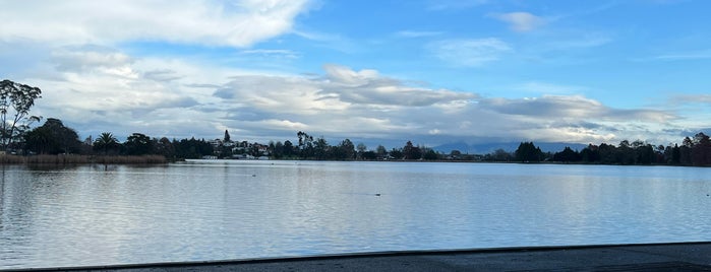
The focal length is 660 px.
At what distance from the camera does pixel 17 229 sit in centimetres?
1902

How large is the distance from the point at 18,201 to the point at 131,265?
73.3ft

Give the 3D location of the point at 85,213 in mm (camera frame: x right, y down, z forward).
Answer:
(-9919, 2863, 24344)

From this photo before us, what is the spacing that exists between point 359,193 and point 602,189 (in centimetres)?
2229

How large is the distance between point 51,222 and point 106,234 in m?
3.65

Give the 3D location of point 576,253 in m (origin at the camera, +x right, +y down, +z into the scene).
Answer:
(3.75, 2.00, 11.25)

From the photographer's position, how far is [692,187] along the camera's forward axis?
6047cm

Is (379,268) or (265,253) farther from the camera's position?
(265,253)

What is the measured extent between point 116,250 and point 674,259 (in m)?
12.2

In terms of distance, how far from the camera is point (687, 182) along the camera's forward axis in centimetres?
7350

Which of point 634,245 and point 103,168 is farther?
point 103,168

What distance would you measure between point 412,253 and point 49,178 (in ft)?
147

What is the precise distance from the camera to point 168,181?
51188 mm

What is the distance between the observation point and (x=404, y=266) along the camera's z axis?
9555mm

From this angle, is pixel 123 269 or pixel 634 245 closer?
pixel 123 269

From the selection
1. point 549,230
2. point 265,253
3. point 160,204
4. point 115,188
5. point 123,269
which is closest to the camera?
point 123,269

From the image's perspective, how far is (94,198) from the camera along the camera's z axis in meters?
31.7

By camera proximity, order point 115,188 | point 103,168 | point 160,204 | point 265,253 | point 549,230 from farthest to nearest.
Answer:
point 103,168 → point 115,188 → point 160,204 → point 549,230 → point 265,253

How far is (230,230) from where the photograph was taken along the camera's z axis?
66.8ft

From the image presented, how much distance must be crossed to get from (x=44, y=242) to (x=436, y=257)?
1123cm

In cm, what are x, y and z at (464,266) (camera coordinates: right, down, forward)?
(160, 192, 970)

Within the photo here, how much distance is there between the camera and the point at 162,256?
49.8 feet

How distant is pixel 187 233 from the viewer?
761 inches
